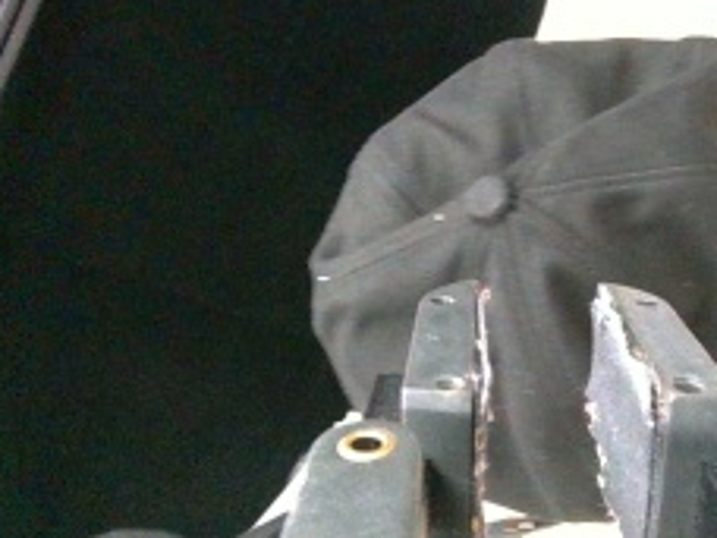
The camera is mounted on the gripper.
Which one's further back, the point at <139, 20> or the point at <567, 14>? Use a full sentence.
Of the point at <139, 20> and the point at <567, 14>, the more remote from the camera is the point at <139, 20>.
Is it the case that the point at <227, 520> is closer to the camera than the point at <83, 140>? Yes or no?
No
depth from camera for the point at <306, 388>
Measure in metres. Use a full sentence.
The camera is separated from the point at <306, 388> by 1.345 m.
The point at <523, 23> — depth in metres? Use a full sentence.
The z-distance from the camera to the point at <523, 23> is 1.318 m.
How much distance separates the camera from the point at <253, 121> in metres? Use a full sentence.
Measured from the camera, the point at <253, 121> is 1.185 m away.
